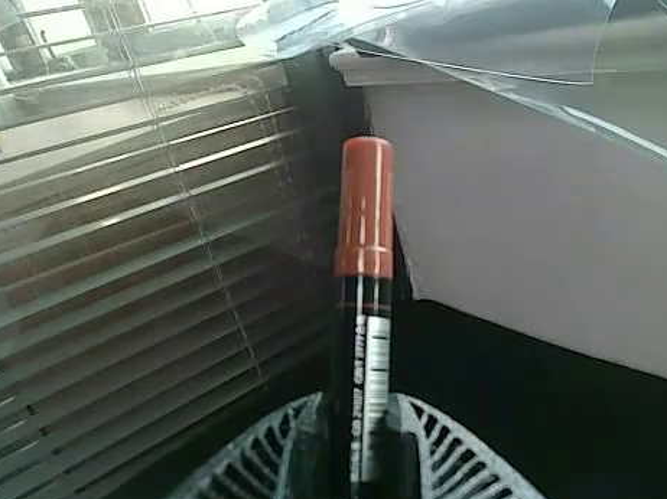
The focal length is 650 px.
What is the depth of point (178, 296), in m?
0.586
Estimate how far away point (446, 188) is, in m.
0.638
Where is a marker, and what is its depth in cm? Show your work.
Position in the image: (364, 264)
Edge pixels: (331, 396), (387, 398)
Span in the image = sqrt((387 - 331)^2 + (398 - 396)^2) = 56 px
Actual span ≈ 1.1 cm
Distance = focal length * actual span / span in the image = 650 * 1.1 / 56 = 12.8 cm
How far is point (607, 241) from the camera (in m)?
0.514
